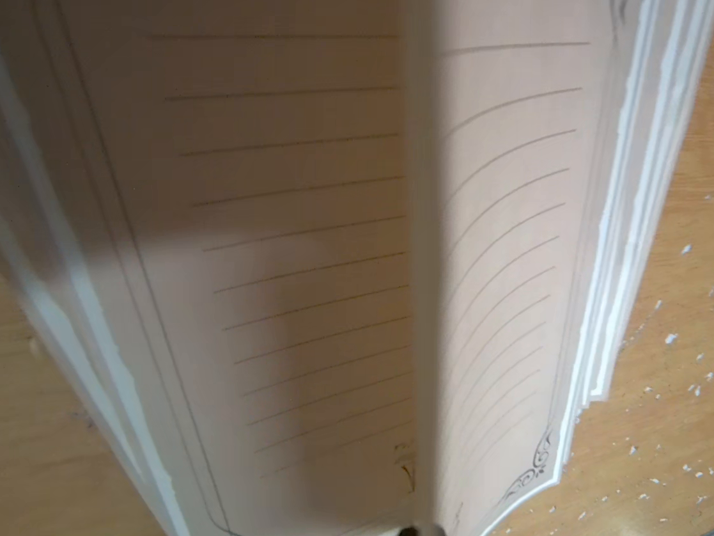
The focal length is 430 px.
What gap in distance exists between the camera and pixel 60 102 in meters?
0.105

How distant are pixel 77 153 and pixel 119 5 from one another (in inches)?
1.24

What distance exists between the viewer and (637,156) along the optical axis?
152 millimetres

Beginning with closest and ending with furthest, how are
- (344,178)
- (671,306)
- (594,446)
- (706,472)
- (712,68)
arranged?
(344,178) → (712,68) → (671,306) → (594,446) → (706,472)

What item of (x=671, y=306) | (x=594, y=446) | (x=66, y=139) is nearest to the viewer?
(x=66, y=139)

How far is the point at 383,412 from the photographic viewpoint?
0.166m

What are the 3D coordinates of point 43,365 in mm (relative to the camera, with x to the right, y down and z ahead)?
(-82, 25, 124)

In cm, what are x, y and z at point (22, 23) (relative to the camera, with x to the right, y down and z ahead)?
(-6.5, -4.5, 9.9)

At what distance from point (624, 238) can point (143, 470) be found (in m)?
0.196

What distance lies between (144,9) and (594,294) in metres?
0.181

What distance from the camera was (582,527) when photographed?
261 millimetres

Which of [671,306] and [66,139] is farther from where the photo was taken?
[671,306]

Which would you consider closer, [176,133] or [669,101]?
[176,133]

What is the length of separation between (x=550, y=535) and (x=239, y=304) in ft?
0.812

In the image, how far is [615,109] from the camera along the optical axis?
0.138 m

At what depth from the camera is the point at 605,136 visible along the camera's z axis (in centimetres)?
14.1

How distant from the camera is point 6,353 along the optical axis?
0.121 meters

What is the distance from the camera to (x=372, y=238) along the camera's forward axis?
0.455 ft

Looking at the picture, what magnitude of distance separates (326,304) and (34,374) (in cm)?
7.9

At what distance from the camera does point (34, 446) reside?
0.430 feet

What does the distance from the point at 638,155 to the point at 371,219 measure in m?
0.105

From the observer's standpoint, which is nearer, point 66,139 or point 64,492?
point 66,139

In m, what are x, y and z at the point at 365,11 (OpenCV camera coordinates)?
(0.003, -0.061, 0.116)
